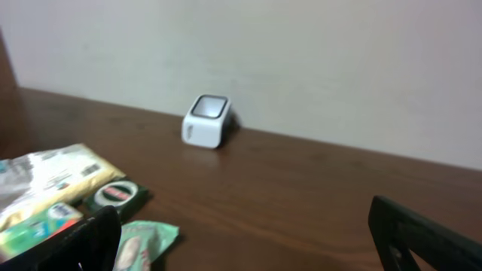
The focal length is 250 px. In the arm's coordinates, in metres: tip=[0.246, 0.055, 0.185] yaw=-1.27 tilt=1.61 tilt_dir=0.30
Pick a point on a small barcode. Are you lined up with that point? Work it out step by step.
Small barcode: at (94, 168)
Going straight down, the gripper lands: below the image
Error right in the image: about -0.220 m
Error up in the image: about 0.259 m
Image right, in the arm's axes = (cos(yaw), sin(yaw)) = (cos(-1.27), sin(-1.27)) = (0.296, -0.955)
Image up, in the arm's axes = (-sin(yaw), cos(yaw)) = (0.955, 0.296)
Move = error right * image right + error up * image up = -0.220 * (0.296, -0.955) + 0.259 * (0.955, 0.296) = (0.182, 0.287) m
New position = tip + move = (0.246, 0.055) + (0.182, 0.287) = (0.428, 0.342) m
Length of the move = sqrt(0.182^2 + 0.287^2) = 0.340 m
Lined up (within 0.02 m)? 0.340 >= 0.02, so no
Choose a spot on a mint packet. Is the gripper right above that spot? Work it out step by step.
Mint packet: at (147, 236)
Going straight down, the gripper lands: below the image
Error right in the image: about -0.094 m
Error up in the image: about 0.136 m
Image right, in the arm's axes = (cos(yaw), sin(yaw)) = (cos(-1.27), sin(-1.27)) = (0.296, -0.955)
Image up, in the arm's axes = (-sin(yaw), cos(yaw)) = (0.955, 0.296)
Move = error right * image right + error up * image up = -0.094 * (0.296, -0.955) + 0.136 * (0.955, 0.296) = (0.102, 0.130) m
New position = tip + move = (0.246, 0.055) + (0.102, 0.130) = (0.348, 0.185) m
Length of the move = sqrt(0.102^2 + 0.130^2) = 0.165 m
Lined up (within 0.02 m)? 0.165 >= 0.02, so no
